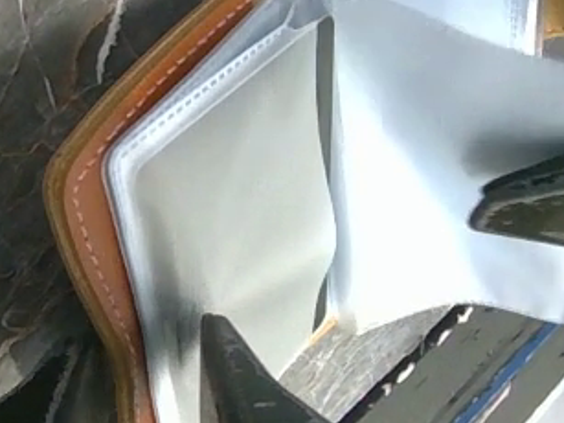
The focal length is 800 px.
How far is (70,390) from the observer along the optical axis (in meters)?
0.10

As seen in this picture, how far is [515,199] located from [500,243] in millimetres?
34

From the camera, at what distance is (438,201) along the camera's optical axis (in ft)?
0.56

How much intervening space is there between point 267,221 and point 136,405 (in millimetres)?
45

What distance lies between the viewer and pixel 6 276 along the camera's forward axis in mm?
130

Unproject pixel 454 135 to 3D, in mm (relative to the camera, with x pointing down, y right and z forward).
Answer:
(-14, 32, 157)

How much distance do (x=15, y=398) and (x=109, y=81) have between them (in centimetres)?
5.7

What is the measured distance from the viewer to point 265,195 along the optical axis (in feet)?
0.52

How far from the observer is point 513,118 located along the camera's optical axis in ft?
0.49

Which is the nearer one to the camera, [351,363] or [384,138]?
[384,138]

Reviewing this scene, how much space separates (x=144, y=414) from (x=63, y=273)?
0.107 feet

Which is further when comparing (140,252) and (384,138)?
(384,138)

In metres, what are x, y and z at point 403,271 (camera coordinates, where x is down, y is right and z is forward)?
(0.014, 0.027, 0.187)

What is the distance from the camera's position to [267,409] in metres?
0.10

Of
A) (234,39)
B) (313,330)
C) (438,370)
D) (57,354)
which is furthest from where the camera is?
(438,370)

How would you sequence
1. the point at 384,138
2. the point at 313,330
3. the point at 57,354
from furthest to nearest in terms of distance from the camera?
the point at 313,330
the point at 384,138
the point at 57,354

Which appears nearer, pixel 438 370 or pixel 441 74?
pixel 441 74

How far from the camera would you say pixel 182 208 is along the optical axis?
140 mm

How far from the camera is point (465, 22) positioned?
0.628 feet

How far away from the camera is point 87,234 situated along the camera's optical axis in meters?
0.12

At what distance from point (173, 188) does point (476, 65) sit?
58 millimetres

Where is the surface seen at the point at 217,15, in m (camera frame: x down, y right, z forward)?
(-0.033, -0.011, 0.137)

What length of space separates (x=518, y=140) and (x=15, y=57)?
8.9cm
